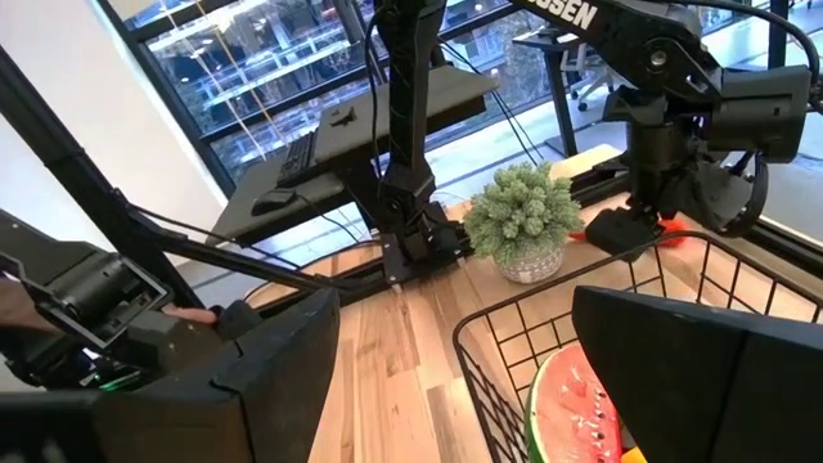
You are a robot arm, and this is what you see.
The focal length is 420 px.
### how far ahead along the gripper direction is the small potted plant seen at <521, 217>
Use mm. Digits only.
358

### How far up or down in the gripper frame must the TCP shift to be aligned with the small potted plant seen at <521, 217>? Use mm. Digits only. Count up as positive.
-97

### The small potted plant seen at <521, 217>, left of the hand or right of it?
right

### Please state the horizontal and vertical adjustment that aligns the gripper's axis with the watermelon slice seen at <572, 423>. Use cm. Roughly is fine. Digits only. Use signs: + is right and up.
(+10, -18)

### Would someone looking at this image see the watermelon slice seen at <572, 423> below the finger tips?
yes

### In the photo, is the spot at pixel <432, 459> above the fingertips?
no

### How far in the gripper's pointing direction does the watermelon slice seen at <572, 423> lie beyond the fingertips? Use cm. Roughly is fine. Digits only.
13

